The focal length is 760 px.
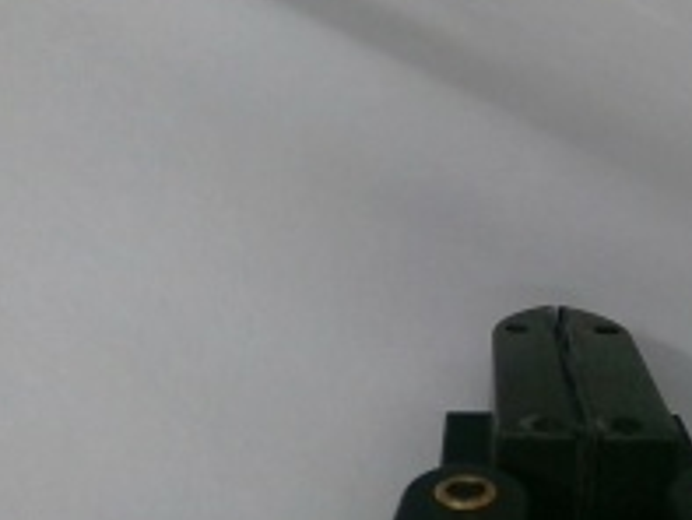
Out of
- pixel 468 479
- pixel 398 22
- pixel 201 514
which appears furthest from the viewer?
pixel 398 22

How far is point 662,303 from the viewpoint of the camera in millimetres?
108

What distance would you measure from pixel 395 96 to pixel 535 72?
2.3cm

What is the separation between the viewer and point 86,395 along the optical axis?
115 millimetres

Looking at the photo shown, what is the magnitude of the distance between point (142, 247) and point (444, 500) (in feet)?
0.238

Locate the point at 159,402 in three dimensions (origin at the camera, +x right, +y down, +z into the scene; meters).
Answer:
(-0.026, 0.020, 0.113)

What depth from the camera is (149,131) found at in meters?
0.130

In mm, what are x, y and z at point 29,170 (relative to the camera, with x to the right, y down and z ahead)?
(-49, -14, 131)

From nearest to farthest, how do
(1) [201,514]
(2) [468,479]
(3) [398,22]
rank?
(2) [468,479] → (1) [201,514] → (3) [398,22]

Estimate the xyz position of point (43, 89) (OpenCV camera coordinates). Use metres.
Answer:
(-0.048, -0.027, 0.136)

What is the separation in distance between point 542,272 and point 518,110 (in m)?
0.028

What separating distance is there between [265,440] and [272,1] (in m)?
0.074

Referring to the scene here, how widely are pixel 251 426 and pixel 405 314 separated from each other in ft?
0.089

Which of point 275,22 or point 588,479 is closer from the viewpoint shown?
point 588,479

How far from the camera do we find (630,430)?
0.226ft

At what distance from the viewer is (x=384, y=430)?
0.107 m

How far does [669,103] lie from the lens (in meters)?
0.119

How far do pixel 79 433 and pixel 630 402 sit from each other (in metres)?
0.078

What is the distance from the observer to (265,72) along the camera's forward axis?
0.432ft

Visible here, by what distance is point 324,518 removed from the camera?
10.4 cm

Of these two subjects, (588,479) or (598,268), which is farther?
(598,268)

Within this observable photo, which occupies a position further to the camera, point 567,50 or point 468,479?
point 567,50

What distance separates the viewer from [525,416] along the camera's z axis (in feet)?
0.240
